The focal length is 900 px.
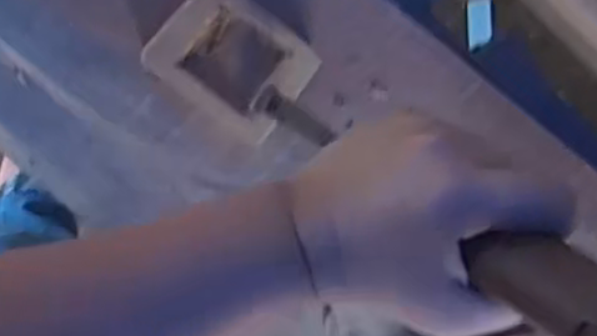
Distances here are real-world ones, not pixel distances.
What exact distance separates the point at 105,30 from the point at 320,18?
129 mm

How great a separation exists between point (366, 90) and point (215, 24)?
10.4 centimetres

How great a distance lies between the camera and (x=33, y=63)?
0.509 metres

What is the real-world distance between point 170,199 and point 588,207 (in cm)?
26.4

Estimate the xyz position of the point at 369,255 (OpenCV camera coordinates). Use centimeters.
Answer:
(2.7, 3.4, 35.9)

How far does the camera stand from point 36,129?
0.526m

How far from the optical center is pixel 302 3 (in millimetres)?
539

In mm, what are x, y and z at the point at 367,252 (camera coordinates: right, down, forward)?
(27, 33, 359)

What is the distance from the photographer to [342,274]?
36.4 centimetres

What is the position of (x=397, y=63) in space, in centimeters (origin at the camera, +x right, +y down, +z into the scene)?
(6.0, -6.4, 55.0)

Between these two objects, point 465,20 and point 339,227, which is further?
point 465,20

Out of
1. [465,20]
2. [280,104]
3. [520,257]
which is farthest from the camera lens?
[465,20]

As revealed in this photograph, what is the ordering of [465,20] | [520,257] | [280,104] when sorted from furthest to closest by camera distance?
[465,20] > [280,104] > [520,257]

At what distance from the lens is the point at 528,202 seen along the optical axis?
13.46 inches

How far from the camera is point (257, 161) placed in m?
0.542

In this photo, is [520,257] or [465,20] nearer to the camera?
[520,257]

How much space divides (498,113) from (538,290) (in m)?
0.244

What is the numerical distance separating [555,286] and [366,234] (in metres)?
0.070

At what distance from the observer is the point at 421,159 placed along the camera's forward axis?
0.344m

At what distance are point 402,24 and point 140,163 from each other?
179mm

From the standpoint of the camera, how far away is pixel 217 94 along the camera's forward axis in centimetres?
51.6

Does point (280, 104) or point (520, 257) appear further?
point (280, 104)

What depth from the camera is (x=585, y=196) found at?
23.01 inches
